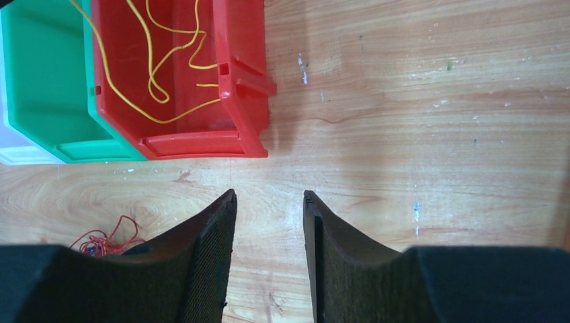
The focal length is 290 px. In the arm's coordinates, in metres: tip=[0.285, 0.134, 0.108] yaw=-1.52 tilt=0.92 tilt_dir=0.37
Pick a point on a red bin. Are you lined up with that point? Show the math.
Red bin: at (216, 132)
Where the gripper would land if it went straight down: (320, 182)
Error right in the picture ~ -0.069 m
Error up in the picture ~ 0.040 m
Picture right, in the arm's axes = (cos(yaw), sin(yaw)) = (cos(-1.52), sin(-1.52)) = (0.051, -0.999)
Picture up, in the arm's axes = (-sin(yaw), cos(yaw)) = (0.999, 0.051)
Move = error right * picture right + error up * picture up = -0.069 * (0.051, -0.999) + 0.040 * (0.999, 0.051) = (0.036, 0.071) m
Target = tip + move = (0.285, 0.134) + (0.036, 0.071) = (0.321, 0.205) m
Distance to move = sqrt(0.036**2 + 0.071**2) = 0.080 m
Lined up (within 0.02 m)? 0.080 >= 0.02, so no
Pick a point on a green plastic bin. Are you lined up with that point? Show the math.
Green plastic bin: at (48, 38)
Where the gripper would land if it went straight down: (320, 182)
Error right in the picture ~ -0.267 m
Error up in the picture ~ 0.141 m
Picture right, in the arm's axes = (cos(yaw), sin(yaw)) = (cos(-1.52), sin(-1.52)) = (0.051, -0.999)
Picture up, in the arm's axes = (-sin(yaw), cos(yaw)) = (0.999, 0.051)
Move = error right * picture right + error up * picture up = -0.267 * (0.051, -0.999) + 0.141 * (0.999, 0.051) = (0.127, 0.274) m
Target = tip + move = (0.285, 0.134) + (0.127, 0.274) = (0.412, 0.408) m
Distance to move = sqrt(0.127**2 + 0.274**2) = 0.302 m
Lined up (within 0.02 m)? 0.302 >= 0.02, so no
